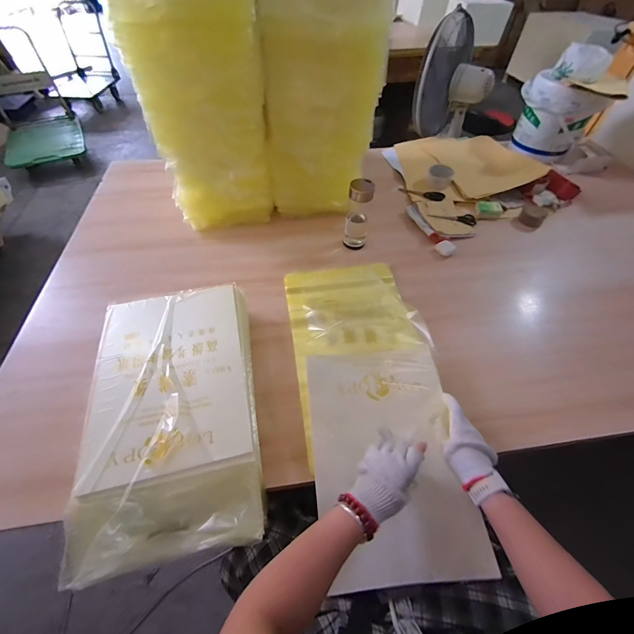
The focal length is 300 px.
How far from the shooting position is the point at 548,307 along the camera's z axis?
0.85 m

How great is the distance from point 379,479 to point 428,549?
0.545 ft

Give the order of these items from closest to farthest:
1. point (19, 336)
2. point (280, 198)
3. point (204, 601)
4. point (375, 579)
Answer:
point (375, 579) → point (19, 336) → point (280, 198) → point (204, 601)

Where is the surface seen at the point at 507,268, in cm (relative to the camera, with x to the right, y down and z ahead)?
(56.5, -14.5, 90.8)

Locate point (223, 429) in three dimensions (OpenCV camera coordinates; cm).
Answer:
(-15.7, 18.8, 51.2)

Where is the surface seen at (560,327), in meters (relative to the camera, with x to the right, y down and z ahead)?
(0.650, 0.026, 0.823)

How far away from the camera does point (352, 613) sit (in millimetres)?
433

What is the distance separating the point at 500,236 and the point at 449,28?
2.897 feet

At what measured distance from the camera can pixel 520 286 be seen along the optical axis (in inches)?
34.99

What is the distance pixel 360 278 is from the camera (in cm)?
76.2

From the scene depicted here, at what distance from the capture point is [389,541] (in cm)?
50.2

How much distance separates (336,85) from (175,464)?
2.849 ft

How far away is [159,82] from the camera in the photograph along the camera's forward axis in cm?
63.7

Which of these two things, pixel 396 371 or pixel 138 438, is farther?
pixel 396 371

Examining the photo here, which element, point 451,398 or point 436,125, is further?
point 436,125

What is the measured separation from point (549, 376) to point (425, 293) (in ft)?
1.16

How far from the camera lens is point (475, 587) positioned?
47.1cm

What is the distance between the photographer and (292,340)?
714mm

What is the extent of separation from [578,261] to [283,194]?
915 millimetres

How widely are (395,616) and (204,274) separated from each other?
2.714ft

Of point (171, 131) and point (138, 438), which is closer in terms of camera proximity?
point (138, 438)

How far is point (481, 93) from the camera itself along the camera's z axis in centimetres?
117.0

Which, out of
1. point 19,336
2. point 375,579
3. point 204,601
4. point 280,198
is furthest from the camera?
point 204,601
